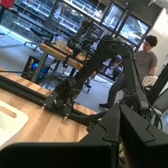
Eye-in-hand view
Q1. i need the depth for the surface at (90,98)
Roughly is fine.
A1. 333 centimeters.

Q2. Where along the depth axis is the surface at (140,94), counting from the camera? Roughly is fine.
A2. 46 centimeters.

Q3. whats closer to the camera the surface at (21,132) or the surface at (152,30)
A3. The surface at (21,132).

Q4. Give me the depth of the surface at (57,141). Roughly is fine.
A4. 55 centimeters.

Q5. Report the depth value at the surface at (68,54). Roughly is fine.
A5. 201 centimeters.

Q6. I want to know how far the surface at (20,80) is from the camera. Roughly is fine.
A6. 84 centimeters.

